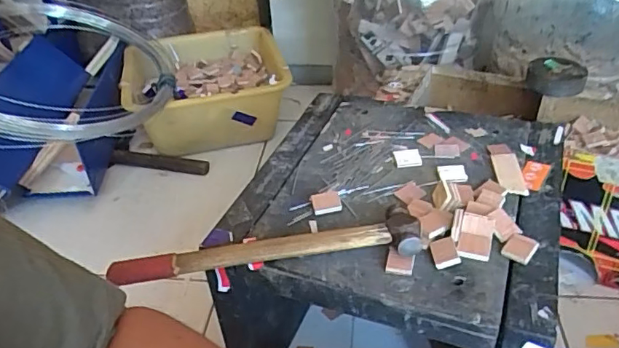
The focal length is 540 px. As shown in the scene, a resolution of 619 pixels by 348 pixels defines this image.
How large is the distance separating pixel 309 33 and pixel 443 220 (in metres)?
0.640

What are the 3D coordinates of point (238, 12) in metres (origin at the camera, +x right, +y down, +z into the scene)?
(-0.160, -0.365, 1.209)

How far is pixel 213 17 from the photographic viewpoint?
123.8 centimetres

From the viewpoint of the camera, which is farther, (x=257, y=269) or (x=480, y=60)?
(x=480, y=60)

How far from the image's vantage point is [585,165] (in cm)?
57.4

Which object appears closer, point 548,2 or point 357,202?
point 357,202

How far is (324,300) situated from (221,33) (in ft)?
2.332

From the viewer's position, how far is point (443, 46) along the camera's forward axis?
77.3cm

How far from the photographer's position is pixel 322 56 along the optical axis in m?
1.023

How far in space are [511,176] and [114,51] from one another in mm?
732

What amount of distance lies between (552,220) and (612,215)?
0.661 feet

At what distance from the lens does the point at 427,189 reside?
1.579 feet

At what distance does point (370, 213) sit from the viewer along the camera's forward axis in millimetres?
462

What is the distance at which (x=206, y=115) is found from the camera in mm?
844

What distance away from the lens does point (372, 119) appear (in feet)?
1.914

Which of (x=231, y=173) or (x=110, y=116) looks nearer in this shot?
(x=110, y=116)

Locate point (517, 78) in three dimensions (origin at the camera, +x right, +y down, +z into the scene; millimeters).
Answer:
(279, -127, 719)

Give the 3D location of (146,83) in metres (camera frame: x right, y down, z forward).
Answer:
(-0.287, -0.160, 0.947)

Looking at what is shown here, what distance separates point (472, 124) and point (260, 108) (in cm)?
39.2

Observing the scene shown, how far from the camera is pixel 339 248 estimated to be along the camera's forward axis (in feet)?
1.362

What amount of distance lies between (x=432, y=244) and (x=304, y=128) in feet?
0.700

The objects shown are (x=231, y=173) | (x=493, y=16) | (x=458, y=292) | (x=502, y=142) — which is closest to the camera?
(x=458, y=292)

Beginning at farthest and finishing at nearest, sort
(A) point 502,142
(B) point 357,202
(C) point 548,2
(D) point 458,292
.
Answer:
(C) point 548,2 → (A) point 502,142 → (B) point 357,202 → (D) point 458,292
